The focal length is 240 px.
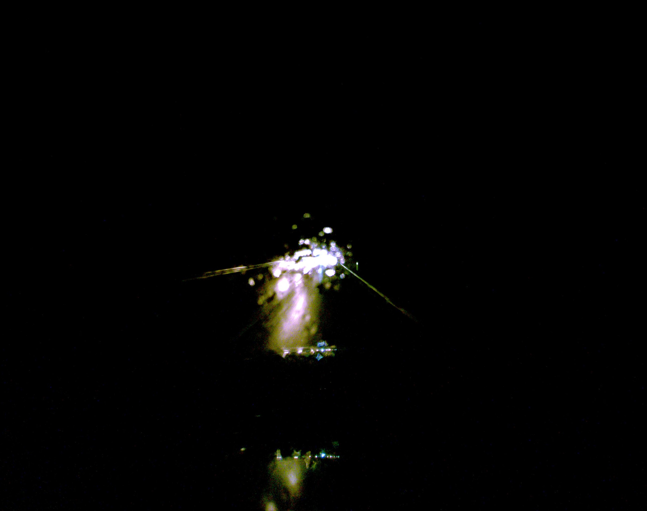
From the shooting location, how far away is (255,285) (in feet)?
39.0

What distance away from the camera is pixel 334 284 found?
1236cm

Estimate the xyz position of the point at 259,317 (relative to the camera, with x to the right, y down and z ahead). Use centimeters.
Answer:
(-169, 153, 593)

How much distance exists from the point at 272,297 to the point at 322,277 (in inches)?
294

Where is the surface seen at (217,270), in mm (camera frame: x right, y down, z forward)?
(-5925, 859, 12946)

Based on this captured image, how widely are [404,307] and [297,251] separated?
16502 mm

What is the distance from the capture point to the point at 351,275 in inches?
715

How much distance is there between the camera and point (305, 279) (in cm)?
1461

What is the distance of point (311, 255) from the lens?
49920mm

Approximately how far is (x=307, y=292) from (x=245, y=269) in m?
9.29

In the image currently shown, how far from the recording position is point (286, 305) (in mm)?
7312

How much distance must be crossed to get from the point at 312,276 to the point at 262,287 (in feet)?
19.0

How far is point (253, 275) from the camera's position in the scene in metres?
19.8

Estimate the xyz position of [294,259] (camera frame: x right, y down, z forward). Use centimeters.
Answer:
(-309, 50, 2233)

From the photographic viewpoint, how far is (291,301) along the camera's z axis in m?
7.86

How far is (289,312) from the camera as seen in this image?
6491 mm

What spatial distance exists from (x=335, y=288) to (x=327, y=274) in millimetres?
7845
